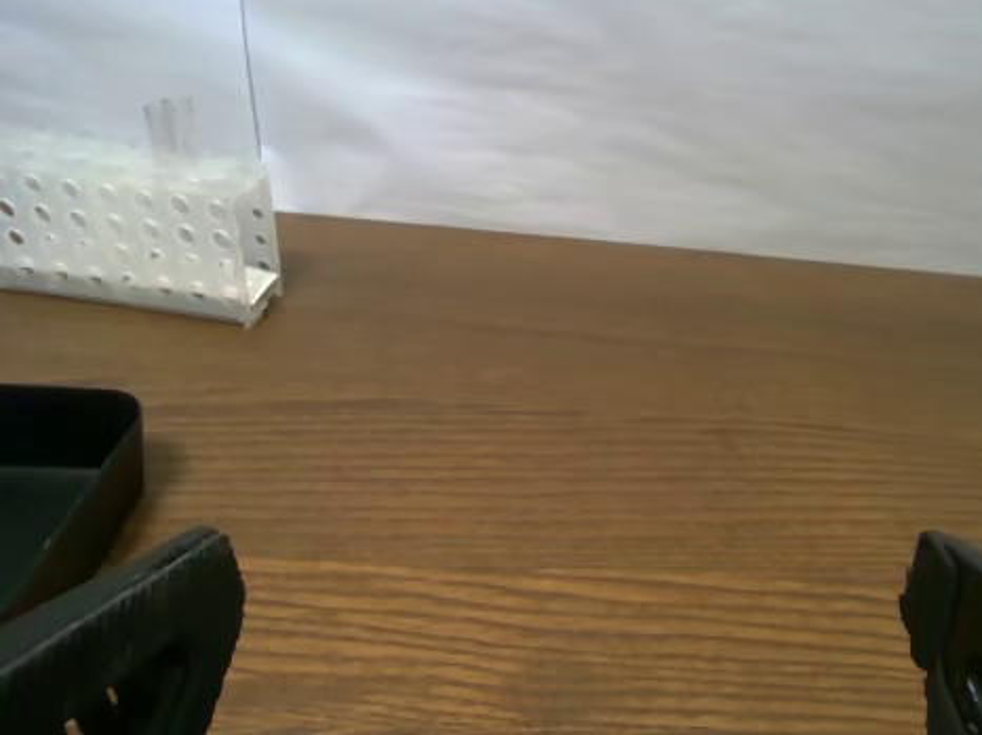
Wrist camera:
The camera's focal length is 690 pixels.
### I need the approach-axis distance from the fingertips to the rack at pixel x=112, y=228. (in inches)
Roughly 12.0in ahead of the tips.

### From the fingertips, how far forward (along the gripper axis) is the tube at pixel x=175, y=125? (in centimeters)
34.6cm more.

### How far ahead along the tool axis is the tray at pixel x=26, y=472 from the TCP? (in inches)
About 5.9in along the axis.

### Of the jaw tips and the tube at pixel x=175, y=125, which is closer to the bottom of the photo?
The jaw tips are nearer the bottom of the photo than the tube at pixel x=175, y=125.

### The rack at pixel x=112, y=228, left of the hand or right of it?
Looks like left.

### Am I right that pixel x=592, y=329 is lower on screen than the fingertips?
No.

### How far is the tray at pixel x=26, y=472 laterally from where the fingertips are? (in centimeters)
Around 26.3cm left.

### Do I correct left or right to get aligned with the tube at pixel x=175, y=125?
From what I can see, left.

